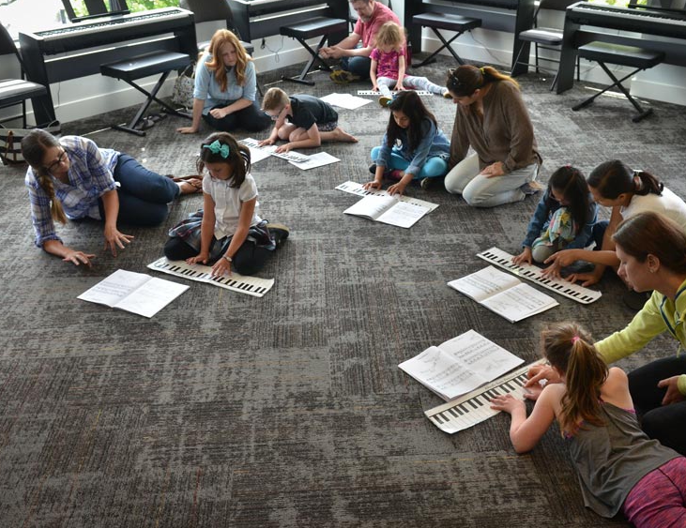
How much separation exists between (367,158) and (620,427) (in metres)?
2.94

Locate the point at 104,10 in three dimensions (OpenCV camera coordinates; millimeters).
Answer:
(-1832, -1949, 5447)

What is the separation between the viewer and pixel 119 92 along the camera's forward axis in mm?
5846

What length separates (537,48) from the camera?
20.8 feet

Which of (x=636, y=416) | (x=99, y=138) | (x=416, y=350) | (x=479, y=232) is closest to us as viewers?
(x=636, y=416)

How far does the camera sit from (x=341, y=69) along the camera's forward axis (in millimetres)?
6450

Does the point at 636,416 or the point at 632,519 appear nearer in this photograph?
the point at 632,519

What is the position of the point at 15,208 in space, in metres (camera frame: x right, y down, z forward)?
(-1.93, -0.33, 4.21)

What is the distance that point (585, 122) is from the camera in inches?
209

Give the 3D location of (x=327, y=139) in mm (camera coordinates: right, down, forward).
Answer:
(-106, -887, 5022)

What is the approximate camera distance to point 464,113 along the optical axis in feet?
13.2

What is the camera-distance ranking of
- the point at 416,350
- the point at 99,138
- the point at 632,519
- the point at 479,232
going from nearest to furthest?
the point at 632,519, the point at 416,350, the point at 479,232, the point at 99,138

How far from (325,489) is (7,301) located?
6.24 ft

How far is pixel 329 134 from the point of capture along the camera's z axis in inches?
196

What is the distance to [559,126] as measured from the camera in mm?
5232

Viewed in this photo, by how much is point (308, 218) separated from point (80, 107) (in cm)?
267

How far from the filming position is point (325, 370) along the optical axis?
110 inches

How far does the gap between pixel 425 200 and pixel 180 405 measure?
6.87 feet

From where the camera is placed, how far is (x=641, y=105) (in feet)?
18.4

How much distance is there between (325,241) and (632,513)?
2.13 m

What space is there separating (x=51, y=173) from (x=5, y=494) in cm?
171

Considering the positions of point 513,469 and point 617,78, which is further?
point 617,78

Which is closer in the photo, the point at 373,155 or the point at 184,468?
the point at 184,468
